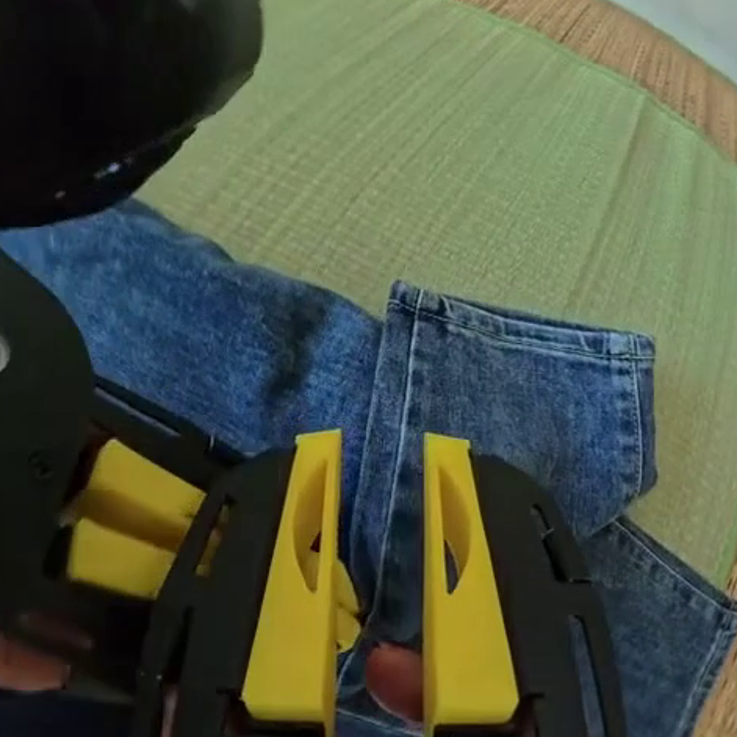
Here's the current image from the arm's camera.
Tell me the distance from the viewpoint to the spot at [621, 581]. [millimetres]
253 millimeters

distance camera the spot at [719, 564]
[millimetres]
265 millimeters

Along the viewing direction, how far away is the spot at [719, 294], in millimetres?
359 millimeters

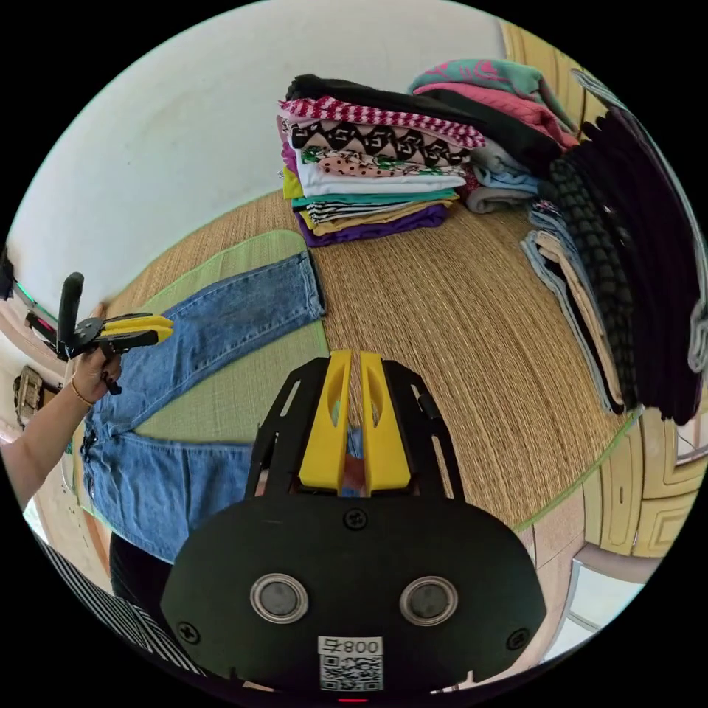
Tell me the distance from the viewpoint to the spot at [208, 377]. [millimetres]
345 millimeters

distance camera the spot at [470, 326]
[millimetres]
309 millimeters

Along the viewing direction, how far away is the spot at [211, 433], in millimetres?
302 millimeters

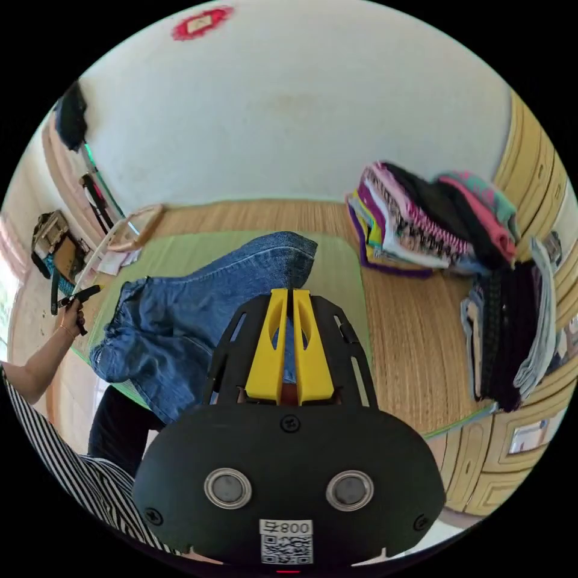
Tell me the distance from the viewpoint to the spot at [236, 157]. [millimetres]
670 millimeters

distance camera the spot at [203, 249]
[millimetres]
711 millimeters

Along the viewing direction, how far away is the spot at [408, 209], in millimetres?
359 millimeters

